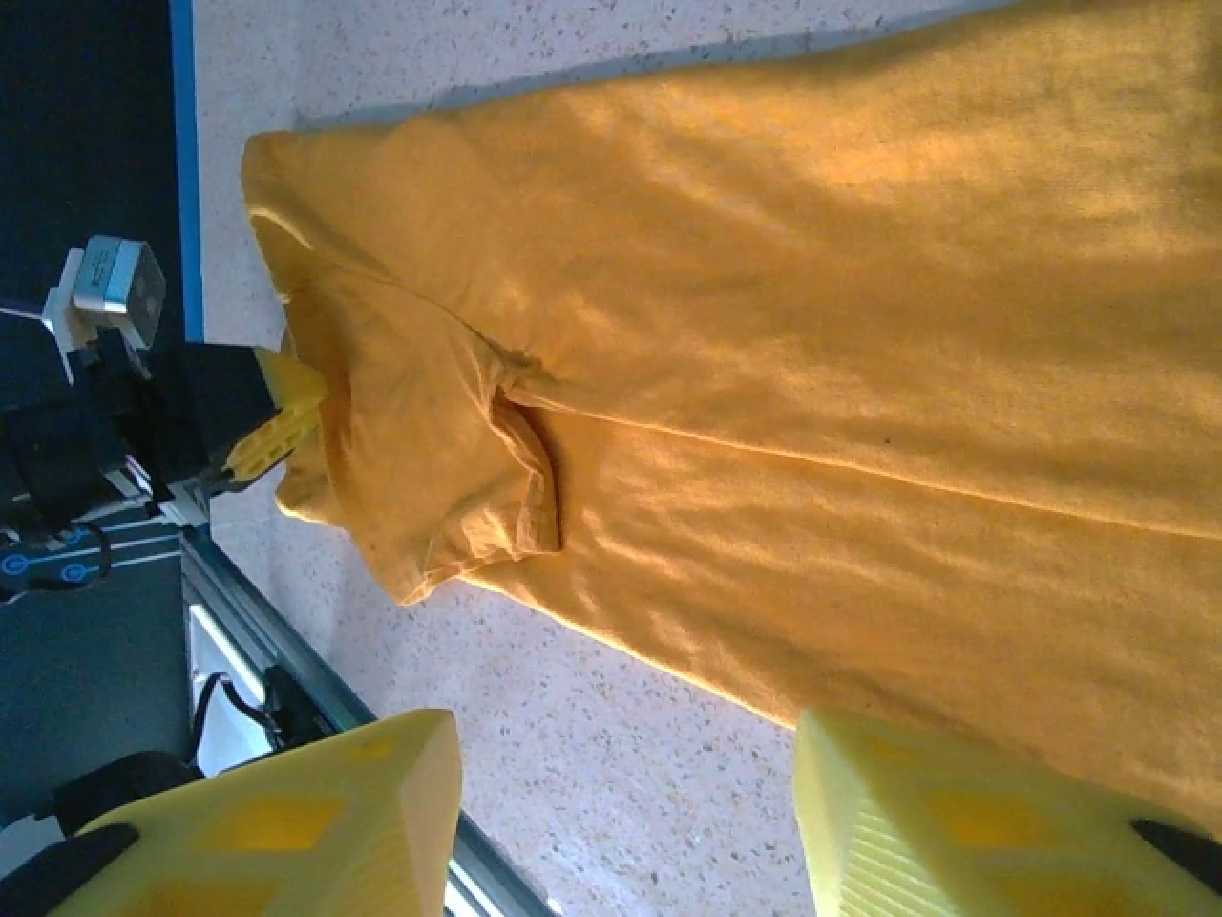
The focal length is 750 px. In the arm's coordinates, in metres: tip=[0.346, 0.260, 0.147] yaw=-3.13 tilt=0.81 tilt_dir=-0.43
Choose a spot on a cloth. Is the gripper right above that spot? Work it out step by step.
Cloth: at (799, 373)
Going straight down, the gripper lands at: (986, 545)
Offset right in the image ≈ -0.054 m
Offset up in the image ≈ 0.043 m
Image right, in the arm's axes = (cos(yaw), sin(yaw)) = (cos(-3.13), sin(-3.13)) = (-1.000, -0.012)
Image up, in the arm's axes = (-sin(yaw), cos(yaw)) = (0.012, -1.000)
Move = offset right * image right + offset up * image up = -0.054 * (-1.000, -0.012) + 0.043 * (0.012, -1.000) = (0.055, -0.042) m
New position = tip + move = (0.346, 0.260) + (0.055, -0.042) = (0.401, 0.218) m
Distance to move = sqrt(0.055^2 + (-0.042)^2) = 0.069 m
Lined up (within 0.02 m)? 0.069 >= 0.02, so no
